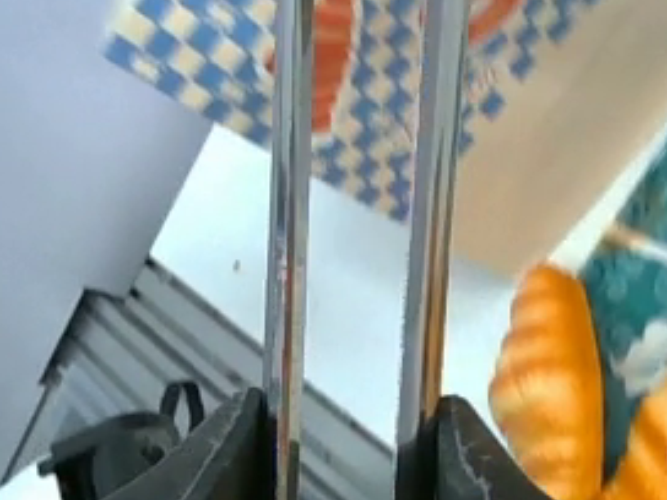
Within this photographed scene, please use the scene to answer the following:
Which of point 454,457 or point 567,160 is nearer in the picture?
point 454,457

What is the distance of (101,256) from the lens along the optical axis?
2.812 ft

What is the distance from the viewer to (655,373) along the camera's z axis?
47.5 centimetres

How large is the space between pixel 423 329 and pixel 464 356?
427 millimetres

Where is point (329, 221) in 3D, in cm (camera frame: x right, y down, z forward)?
(-0.2, -1.9, 68.8)

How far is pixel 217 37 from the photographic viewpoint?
0.388 m

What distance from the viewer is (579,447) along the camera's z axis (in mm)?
433

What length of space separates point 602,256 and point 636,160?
57 mm

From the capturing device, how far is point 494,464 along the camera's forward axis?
0.110m

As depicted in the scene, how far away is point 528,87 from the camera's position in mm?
463

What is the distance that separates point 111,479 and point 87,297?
0.369m

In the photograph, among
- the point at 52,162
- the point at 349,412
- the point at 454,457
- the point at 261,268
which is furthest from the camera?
the point at 52,162

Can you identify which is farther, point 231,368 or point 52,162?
point 52,162

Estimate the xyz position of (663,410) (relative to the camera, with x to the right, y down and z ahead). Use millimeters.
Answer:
(150, 73, 424)

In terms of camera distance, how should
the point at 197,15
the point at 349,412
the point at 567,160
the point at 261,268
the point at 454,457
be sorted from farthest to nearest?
the point at 261,268 > the point at 349,412 > the point at 567,160 > the point at 197,15 > the point at 454,457

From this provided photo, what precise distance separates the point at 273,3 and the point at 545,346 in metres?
0.200

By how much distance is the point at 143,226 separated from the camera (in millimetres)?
864

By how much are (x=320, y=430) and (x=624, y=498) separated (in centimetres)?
26.4

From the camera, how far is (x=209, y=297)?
75.6cm

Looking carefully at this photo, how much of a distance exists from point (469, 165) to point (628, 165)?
4.44 inches

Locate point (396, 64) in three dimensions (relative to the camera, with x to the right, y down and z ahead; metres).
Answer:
(0.027, -0.080, 0.421)

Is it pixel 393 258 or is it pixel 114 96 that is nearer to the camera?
pixel 393 258

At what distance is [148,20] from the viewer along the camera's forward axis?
1.225 feet
